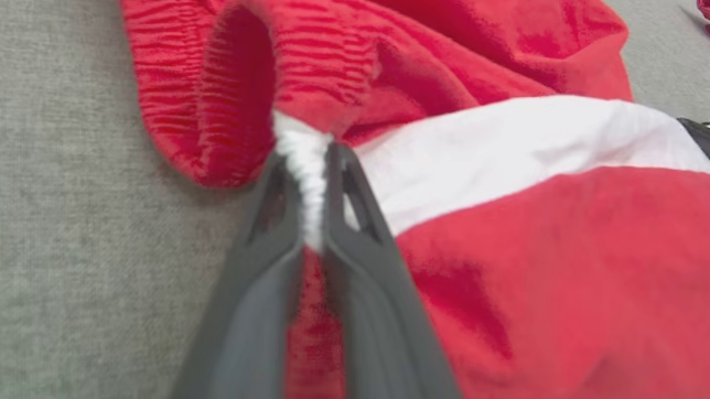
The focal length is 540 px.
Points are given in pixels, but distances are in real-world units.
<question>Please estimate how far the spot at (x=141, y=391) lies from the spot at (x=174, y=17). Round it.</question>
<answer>9 centimetres</answer>
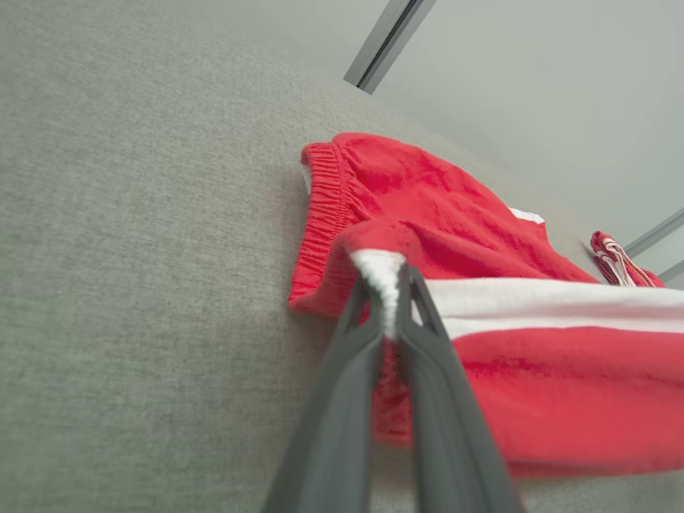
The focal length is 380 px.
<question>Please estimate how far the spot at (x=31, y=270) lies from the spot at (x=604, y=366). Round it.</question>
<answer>22 centimetres</answer>
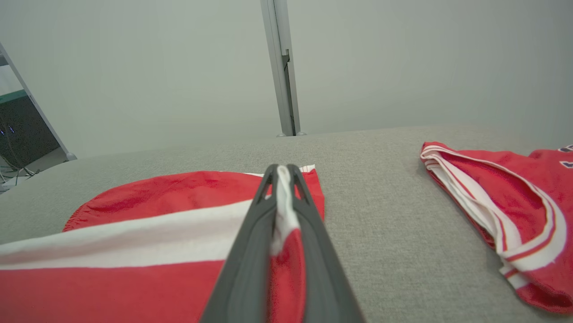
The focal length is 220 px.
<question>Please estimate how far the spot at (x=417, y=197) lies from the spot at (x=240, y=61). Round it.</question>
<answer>61 centimetres</answer>
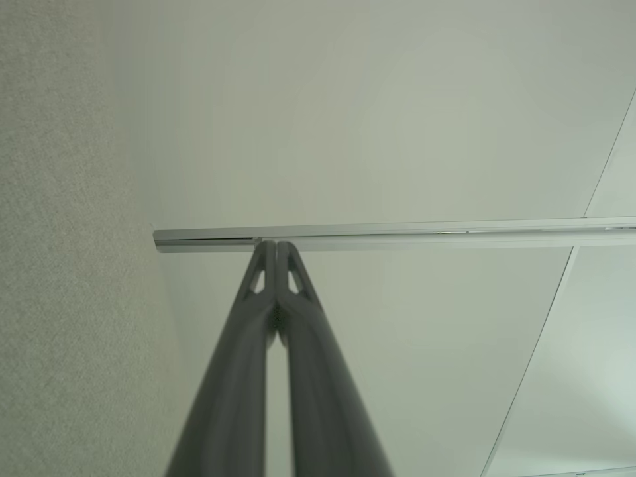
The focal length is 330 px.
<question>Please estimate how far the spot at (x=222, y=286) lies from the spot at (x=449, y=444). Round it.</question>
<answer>91 centimetres</answer>
